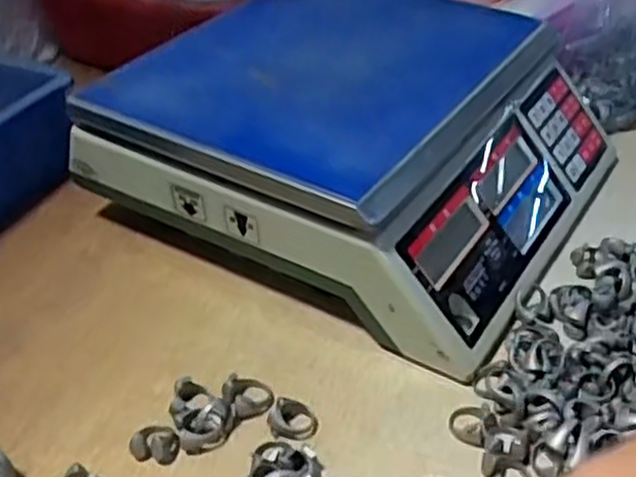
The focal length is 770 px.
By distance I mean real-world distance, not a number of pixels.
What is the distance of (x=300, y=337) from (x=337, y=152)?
0.114m

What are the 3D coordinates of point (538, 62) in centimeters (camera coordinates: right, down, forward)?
(16.7, -13.4, 58.2)

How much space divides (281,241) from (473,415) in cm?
14.9

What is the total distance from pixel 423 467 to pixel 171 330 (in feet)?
0.590

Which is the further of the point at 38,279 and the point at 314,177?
the point at 38,279

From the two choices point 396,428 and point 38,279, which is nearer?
point 396,428

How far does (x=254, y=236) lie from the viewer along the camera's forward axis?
470 millimetres

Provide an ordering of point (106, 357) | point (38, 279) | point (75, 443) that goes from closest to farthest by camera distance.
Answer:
point (75, 443), point (106, 357), point (38, 279)

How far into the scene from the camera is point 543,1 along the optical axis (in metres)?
0.732

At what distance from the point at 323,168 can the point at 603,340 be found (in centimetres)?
19.0

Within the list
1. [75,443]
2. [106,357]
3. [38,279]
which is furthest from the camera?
[38,279]

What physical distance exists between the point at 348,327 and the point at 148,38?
330mm

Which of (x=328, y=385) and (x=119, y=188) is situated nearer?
(x=328, y=385)

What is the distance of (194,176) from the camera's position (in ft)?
1.541

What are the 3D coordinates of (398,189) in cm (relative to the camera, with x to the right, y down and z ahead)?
(4.5, -2.7, 43.1)

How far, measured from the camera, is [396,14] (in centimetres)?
59.5

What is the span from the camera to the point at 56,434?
419mm

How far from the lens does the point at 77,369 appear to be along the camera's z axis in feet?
1.496

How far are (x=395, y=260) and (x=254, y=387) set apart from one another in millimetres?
108

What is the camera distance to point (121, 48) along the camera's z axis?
0.690 m

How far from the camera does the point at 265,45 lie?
54.5cm

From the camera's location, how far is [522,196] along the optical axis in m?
0.517

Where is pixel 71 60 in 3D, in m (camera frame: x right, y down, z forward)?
(-0.238, -0.173, 0.773)
